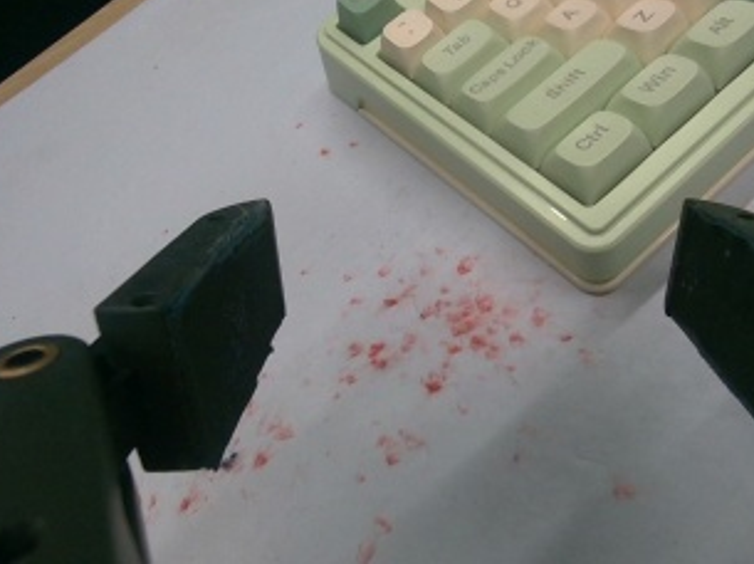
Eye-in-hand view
I'm about to grab the Ctrl key seen at <601, 149>. How wide is it, in meters? Round it.
Answer:
0.02 metres
The Ctrl key seen at <601, 149> — depth, in meters? Round it.
Answer:
Roughly 0.13 metres from the viewpoint.
